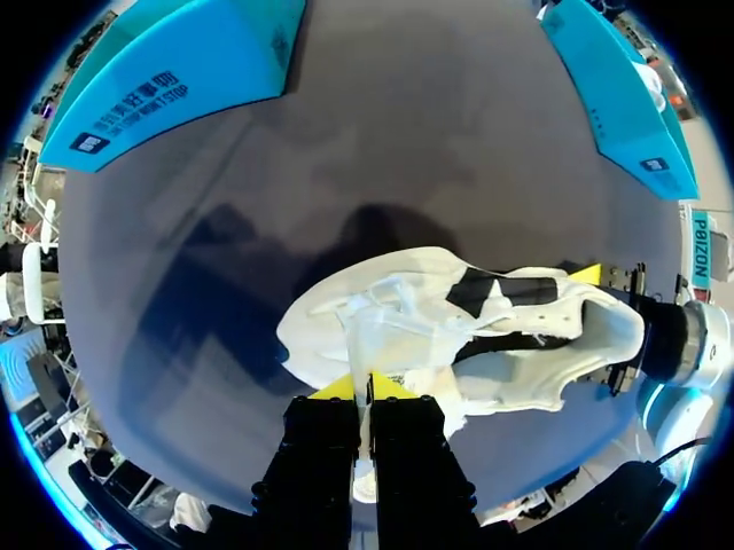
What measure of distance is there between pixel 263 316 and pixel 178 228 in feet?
0.423

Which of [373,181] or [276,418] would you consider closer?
[373,181]

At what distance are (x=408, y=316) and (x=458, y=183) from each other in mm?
136

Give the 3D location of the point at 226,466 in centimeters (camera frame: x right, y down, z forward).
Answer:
(-19.9, 26.8, 22.8)

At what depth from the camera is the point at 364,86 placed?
174 mm

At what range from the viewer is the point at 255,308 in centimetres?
19.9

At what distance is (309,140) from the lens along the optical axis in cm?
18.1

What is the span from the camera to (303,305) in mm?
145

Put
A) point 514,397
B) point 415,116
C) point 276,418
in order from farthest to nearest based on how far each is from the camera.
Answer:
point 276,418
point 415,116
point 514,397

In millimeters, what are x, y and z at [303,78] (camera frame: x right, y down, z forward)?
(-60, -198, 170)

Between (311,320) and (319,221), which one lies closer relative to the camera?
(311,320)

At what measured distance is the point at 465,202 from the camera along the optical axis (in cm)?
19.1

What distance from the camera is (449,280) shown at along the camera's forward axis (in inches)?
5.74

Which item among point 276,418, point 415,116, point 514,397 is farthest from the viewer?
point 276,418

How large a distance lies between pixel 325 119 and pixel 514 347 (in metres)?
0.254

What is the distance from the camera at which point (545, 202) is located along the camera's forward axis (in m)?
0.192

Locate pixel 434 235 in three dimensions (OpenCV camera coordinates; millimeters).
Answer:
(58, -38, 194)

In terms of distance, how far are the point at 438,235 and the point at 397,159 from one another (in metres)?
0.073

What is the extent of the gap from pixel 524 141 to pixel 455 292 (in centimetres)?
19.5

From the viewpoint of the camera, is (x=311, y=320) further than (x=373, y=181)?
No

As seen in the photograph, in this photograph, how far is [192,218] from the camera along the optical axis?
0.185 m

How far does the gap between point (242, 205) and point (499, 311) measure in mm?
215

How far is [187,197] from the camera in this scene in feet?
0.598
